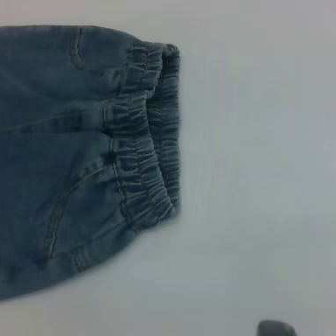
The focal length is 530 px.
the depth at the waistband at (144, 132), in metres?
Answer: Roughly 0.543m.
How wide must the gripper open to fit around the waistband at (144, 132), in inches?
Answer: I'd say 2.7in.
